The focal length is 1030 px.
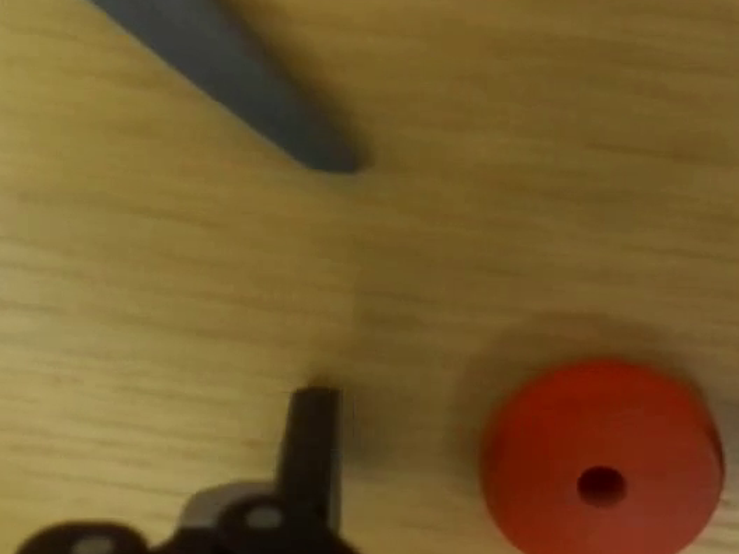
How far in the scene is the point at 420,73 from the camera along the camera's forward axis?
140 mm

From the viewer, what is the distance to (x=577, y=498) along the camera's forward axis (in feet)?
0.522

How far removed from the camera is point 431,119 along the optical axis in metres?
0.142

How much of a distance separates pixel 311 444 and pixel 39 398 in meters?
0.054

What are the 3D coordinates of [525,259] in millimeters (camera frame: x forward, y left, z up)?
(151, -23, 3)

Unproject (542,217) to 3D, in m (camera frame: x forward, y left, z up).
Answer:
(0.148, -0.025, 0.009)

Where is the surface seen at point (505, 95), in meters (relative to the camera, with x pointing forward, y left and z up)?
(0.140, -0.019, 0.025)

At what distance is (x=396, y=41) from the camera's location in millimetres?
138

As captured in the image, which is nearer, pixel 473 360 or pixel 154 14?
pixel 154 14

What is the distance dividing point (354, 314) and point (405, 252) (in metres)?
0.013

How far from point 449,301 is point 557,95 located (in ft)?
0.114

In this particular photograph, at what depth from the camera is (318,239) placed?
152mm

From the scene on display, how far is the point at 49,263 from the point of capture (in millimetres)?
157

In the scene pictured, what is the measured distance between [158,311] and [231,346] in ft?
0.041

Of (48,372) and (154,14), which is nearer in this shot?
(154,14)

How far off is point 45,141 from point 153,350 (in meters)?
0.036

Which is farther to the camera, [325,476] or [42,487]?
[42,487]

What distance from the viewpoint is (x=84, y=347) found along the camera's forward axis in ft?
0.536

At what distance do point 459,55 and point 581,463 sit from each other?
0.212 ft

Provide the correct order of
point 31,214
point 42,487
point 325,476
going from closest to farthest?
1. point 325,476
2. point 31,214
3. point 42,487

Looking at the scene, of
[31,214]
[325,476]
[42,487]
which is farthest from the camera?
[42,487]

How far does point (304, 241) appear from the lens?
5.98 inches

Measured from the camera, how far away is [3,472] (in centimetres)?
17.5
